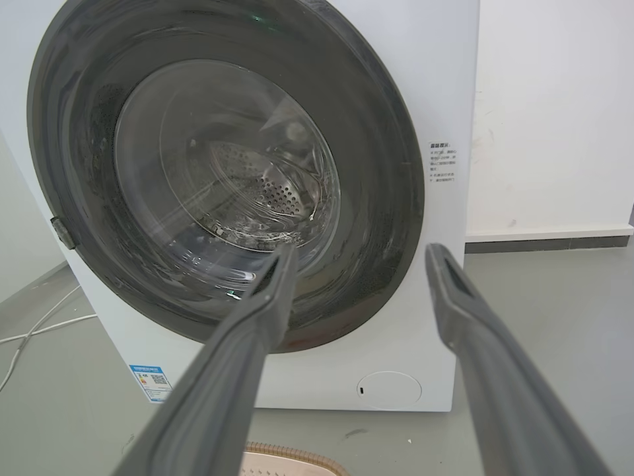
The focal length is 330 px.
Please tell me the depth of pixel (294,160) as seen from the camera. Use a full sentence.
From where the picture was taken, pixel (294,160) is about 43.9 centimeters away.
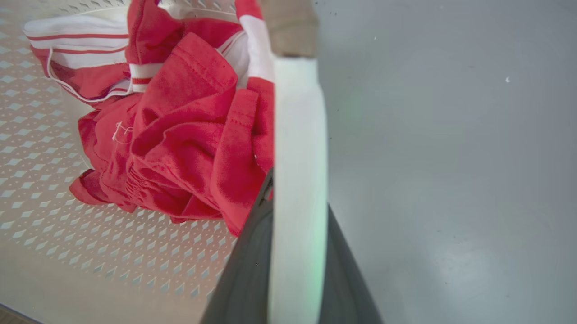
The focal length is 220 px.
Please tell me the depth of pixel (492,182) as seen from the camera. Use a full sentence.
From where the picture was taken, pixel (492,182) is about 19.7 centimeters away.
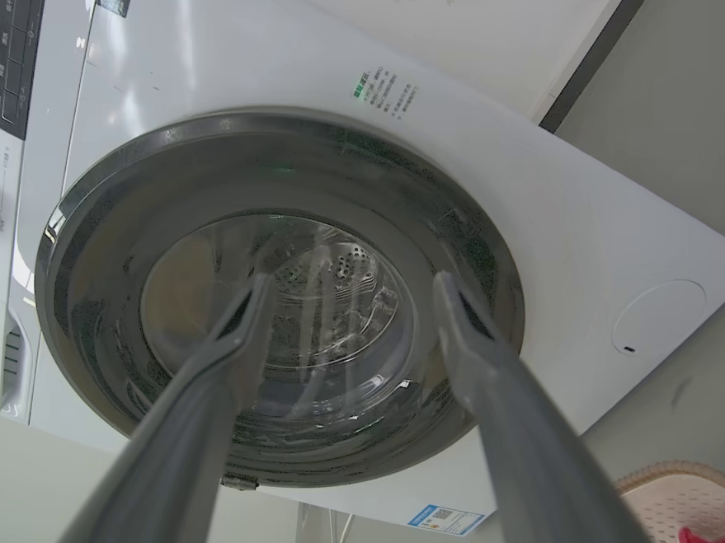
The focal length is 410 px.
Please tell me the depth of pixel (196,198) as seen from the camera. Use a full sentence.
From where the picture was taken, pixel (196,198) is about 33.4 centimeters away.
